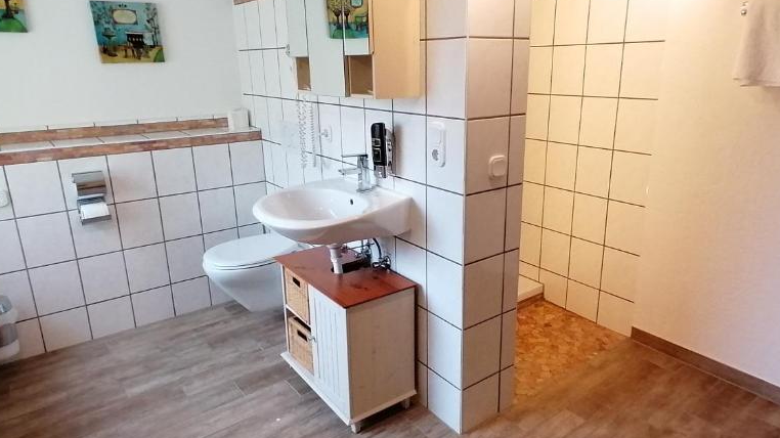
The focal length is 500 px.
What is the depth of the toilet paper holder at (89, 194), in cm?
260.0
